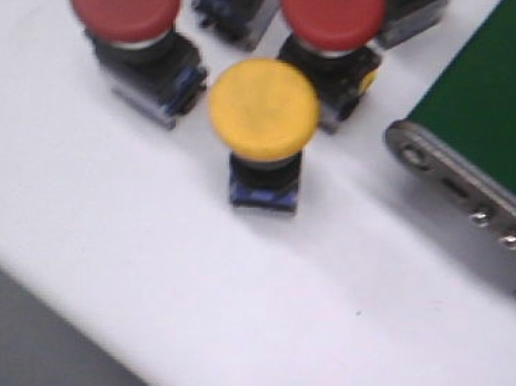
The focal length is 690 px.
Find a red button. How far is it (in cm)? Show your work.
Position in the image: (332, 7)
Edges: (283, 11), (384, 11)
Size in pixels = 384 - 283 = 101 px
Real size: about 3.6 cm
Distance from the camera = focal length * real size / size in pixels = 690 * 3.6 / 101 = 24.6 cm
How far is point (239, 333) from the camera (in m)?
0.29
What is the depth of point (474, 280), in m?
0.31
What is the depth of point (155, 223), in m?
0.30
